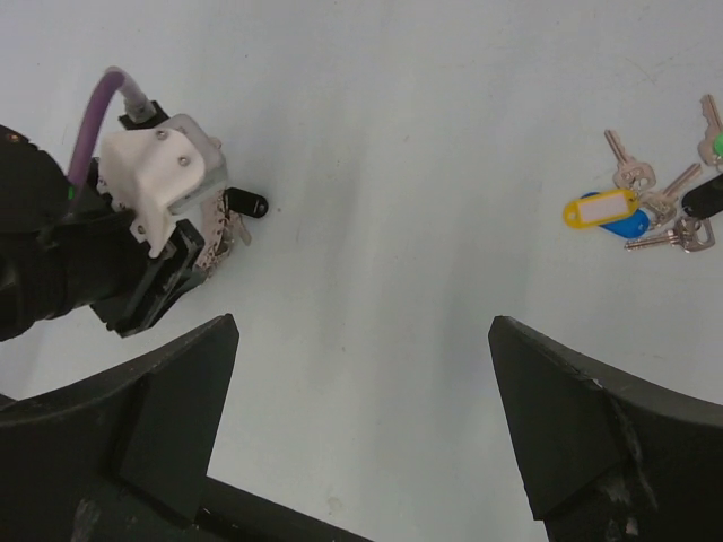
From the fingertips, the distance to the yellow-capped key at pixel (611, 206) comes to 9.8 in.
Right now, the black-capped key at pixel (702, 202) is 11.0 in from the gripper tips.
